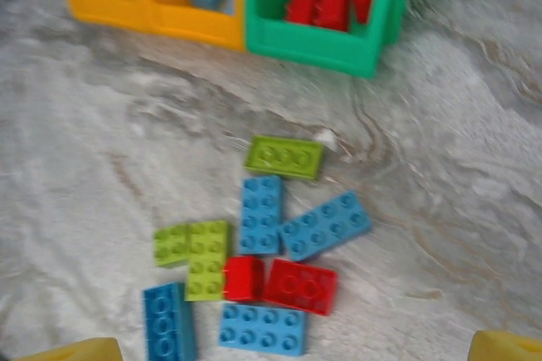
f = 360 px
Horizontal side of the fingertips where the longer lime brick at pixel (279, 156) appears: left
The sideways direction that takes the gripper toward the green container at pixel (351, 53) is right.
Along the image's vertical axis, the longer lime brick at pixel (279, 156) is displaced from the green container at pixel (351, 53) in this direction: down.
